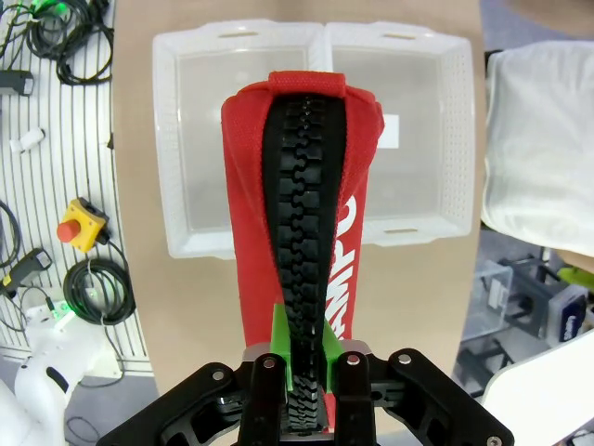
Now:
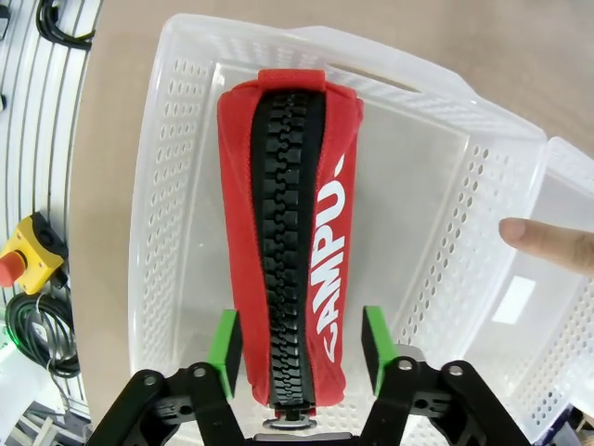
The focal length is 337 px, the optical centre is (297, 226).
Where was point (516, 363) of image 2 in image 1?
[422, 181]
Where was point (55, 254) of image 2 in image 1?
[99, 217]
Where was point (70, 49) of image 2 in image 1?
[85, 87]
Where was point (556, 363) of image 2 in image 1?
[451, 169]
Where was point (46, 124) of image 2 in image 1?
[78, 136]
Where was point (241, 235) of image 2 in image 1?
moved
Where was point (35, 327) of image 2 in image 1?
[88, 292]
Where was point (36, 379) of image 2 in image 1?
[94, 340]
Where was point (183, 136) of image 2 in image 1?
[169, 88]
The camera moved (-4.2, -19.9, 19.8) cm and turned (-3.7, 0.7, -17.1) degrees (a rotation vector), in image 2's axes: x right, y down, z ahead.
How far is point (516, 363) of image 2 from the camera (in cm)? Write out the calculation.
In image 1: (422, 181)
Lens distortion: too large to triangulate
Depth by eye: about 30.6 cm
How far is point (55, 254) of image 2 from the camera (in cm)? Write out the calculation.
In image 1: (99, 217)
Lens distortion: too large to triangulate
Depth by eye: about 35.7 cm
